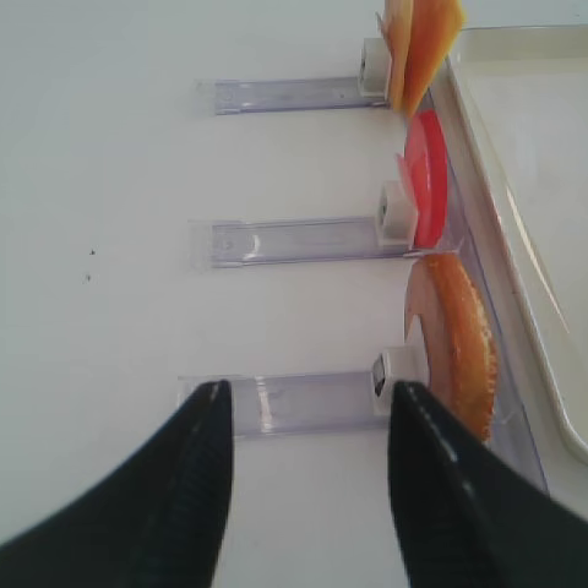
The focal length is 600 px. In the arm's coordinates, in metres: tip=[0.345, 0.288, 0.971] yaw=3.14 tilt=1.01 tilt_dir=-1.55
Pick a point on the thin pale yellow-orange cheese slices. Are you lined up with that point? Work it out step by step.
Thin pale yellow-orange cheese slices: at (422, 37)
Where the gripper would land if lowered straight down: (323, 580)
Offset right in the image ≈ 0.080 m
Offset up in the image ≈ 0.330 m
Image right, in the arm's axes = (cos(yaw), sin(yaw)) = (cos(3.14), sin(3.14)) = (-1.000, 0.002)
Image up, in the arm's axes = (-sin(yaw), cos(yaw)) = (-0.002, -1.000)
Move = offset right * image right + offset up * image up = 0.080 * (-1.000, 0.002) + 0.330 * (-0.002, -1.000) = (-0.081, -0.330) m
Target = tip + move = (0.345, 0.288) + (-0.081, -0.330) = (0.264, -0.042) m
Distance to move = sqrt((-0.081)^2 + (-0.330)^2) = 0.340 m
Lined up (within 0.02 m)? 0.340 >= 0.02, so no
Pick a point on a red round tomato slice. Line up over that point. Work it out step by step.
Red round tomato slice: at (426, 178)
Where the gripper would land if lowered straight down: (323, 580)
Offset right in the image ≈ 0.066 m
Offset up in the image ≈ 0.190 m
Image right, in the arm's axes = (cos(yaw), sin(yaw)) = (cos(3.14), sin(3.14)) = (-1.000, 0.002)
Image up, in the arm's axes = (-sin(yaw), cos(yaw)) = (-0.002, -1.000)
Move = offset right * image right + offset up * image up = 0.066 * (-1.000, 0.002) + 0.190 * (-0.002, -1.000) = (-0.066, -0.190) m
Target = tip + move = (0.345, 0.288) + (-0.066, -0.190) = (0.279, 0.098) m
Distance to move = sqrt((-0.066)^2 + (-0.190)^2) = 0.201 m
Already lined up (within 0.02 m)? 0.201 >= 0.02, so no
